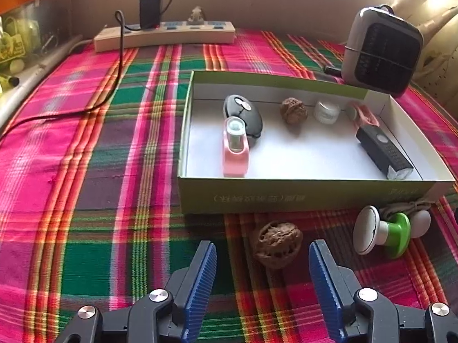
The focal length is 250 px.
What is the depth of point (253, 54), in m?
0.366
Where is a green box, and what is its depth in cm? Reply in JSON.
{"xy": [313, 165], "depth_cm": 21.3}
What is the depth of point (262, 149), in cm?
21.6
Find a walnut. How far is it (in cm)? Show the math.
Pixel: (276, 243)
Edge pixels: (253, 256), (301, 232)
Span in pixels = √((301 − 253)² + (256 − 232)²) = 54 px
Physical span ≈ 3.0 cm
Depth = focal length × physical span / span in pixels = 250 × 3.0 / 54 = 13.9 cm
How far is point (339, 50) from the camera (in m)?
0.501
